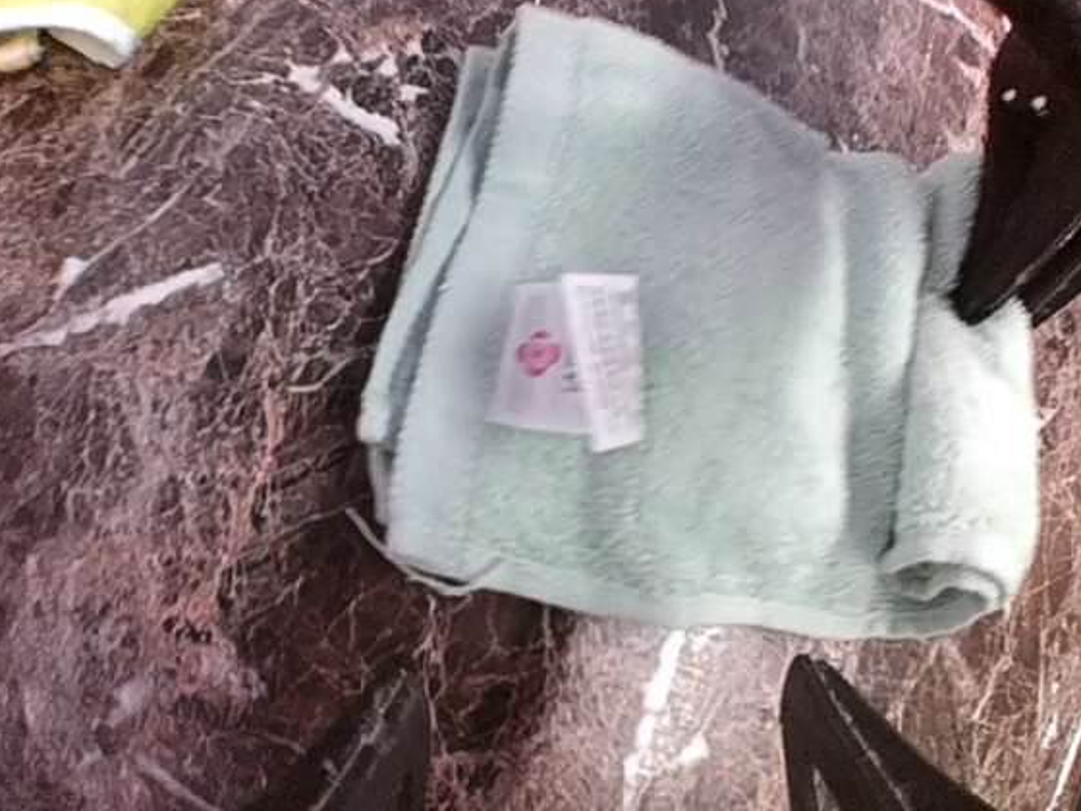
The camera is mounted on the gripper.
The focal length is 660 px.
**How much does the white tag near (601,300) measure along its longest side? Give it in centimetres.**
It's about 3.5 centimetres long.

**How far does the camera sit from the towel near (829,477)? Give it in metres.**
Approximately 0.134 metres.

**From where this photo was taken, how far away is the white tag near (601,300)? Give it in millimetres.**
Close to 134 millimetres.

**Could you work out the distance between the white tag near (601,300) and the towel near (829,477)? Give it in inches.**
Roughly 2.4 inches.

